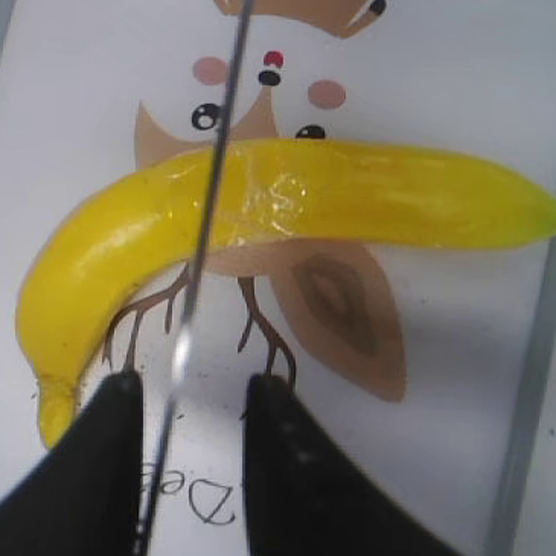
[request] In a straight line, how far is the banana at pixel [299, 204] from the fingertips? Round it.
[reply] Around 13 cm to the banana at pixel [299, 204].
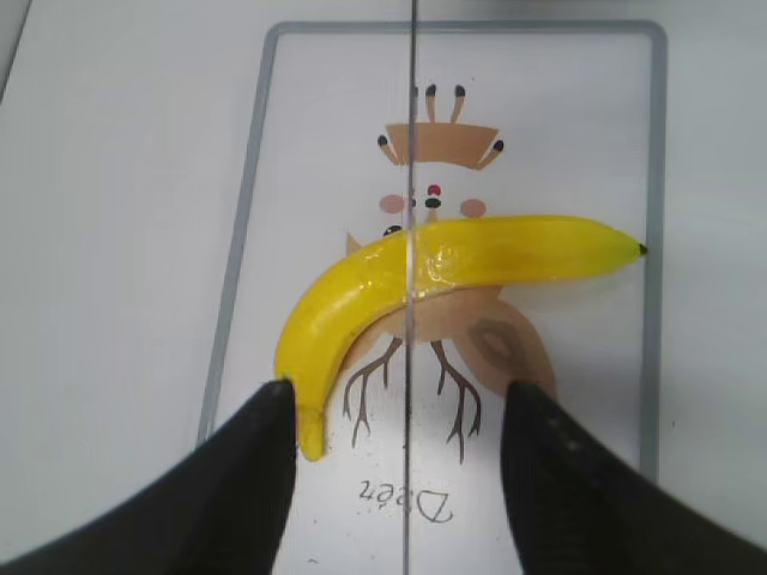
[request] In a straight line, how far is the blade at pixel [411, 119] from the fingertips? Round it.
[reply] Around 24 cm to the blade at pixel [411, 119].
